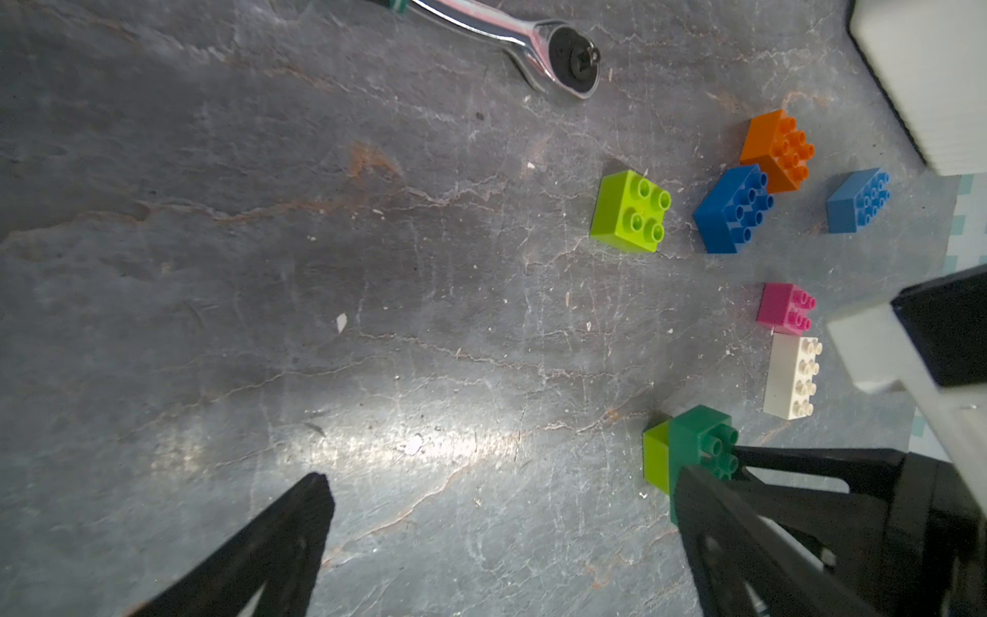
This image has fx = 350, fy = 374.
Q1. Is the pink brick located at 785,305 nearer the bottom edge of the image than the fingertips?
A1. No.

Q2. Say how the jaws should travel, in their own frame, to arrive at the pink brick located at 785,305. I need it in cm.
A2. Right 21.7 centimeters / down 3.4 centimeters / forward 16.9 centimeters.

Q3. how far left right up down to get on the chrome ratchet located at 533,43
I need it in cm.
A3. Right 1.5 centimeters / up 11.2 centimeters.

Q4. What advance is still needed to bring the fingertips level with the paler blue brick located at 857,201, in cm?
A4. 24.2 centimeters.

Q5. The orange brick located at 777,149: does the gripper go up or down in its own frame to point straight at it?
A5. Up.

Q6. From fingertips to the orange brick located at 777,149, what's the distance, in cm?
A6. 27.1 centimeters.

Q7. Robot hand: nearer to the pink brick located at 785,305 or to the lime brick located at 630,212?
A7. The lime brick.

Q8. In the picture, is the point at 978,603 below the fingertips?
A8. Yes.

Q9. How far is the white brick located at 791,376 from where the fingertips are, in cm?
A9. 29.8 centimeters.

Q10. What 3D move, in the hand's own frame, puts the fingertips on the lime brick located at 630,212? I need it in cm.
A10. Right 6.6 centimeters / up 4.7 centimeters / forward 11.0 centimeters.

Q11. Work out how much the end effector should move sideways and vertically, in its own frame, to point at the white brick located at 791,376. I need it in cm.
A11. Right 23.5 centimeters / down 8.9 centimeters.

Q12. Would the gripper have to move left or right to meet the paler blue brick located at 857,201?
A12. Right.

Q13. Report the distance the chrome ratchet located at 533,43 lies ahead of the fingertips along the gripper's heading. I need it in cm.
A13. 11.1 centimeters.

